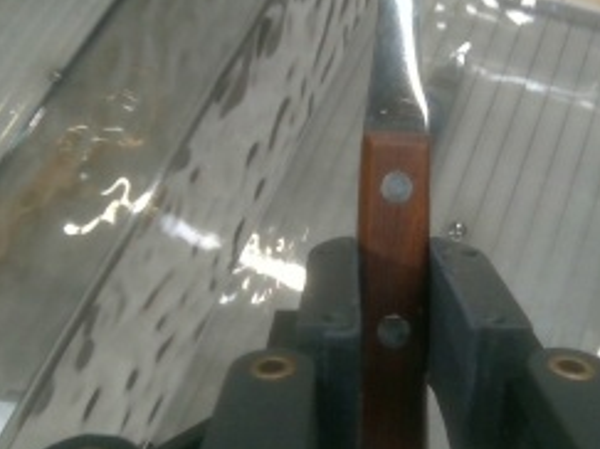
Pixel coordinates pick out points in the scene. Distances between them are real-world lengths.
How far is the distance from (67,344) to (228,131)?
0.250 feet

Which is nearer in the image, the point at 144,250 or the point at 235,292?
the point at 144,250

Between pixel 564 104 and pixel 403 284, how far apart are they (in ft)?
0.586

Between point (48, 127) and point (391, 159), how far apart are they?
0.117 metres

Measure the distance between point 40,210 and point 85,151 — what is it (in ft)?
0.077

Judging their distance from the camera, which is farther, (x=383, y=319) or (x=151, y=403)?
(x=151, y=403)

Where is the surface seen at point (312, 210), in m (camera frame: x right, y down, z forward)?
(0.006, -0.005, 0.218)

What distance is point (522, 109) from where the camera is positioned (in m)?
0.223

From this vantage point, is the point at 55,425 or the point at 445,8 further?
the point at 445,8

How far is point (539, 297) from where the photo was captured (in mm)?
192

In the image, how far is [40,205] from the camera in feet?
0.555

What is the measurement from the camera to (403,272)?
0.083 metres

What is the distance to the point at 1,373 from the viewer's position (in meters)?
0.179

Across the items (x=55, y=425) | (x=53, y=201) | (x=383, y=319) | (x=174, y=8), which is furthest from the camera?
(x=174, y=8)

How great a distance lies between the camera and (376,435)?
0.086m

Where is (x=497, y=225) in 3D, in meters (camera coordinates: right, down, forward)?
(0.078, 0.000, 0.205)

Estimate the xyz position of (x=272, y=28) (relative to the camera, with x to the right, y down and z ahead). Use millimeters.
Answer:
(-8, -62, 172)

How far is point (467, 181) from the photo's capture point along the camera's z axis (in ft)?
0.701

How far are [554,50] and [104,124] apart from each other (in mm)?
188

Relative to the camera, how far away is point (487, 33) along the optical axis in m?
0.239

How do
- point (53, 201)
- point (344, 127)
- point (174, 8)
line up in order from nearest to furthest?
point (53, 201) → point (174, 8) → point (344, 127)

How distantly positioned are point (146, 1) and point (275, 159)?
2.69 inches

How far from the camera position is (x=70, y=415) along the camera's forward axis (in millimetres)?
141
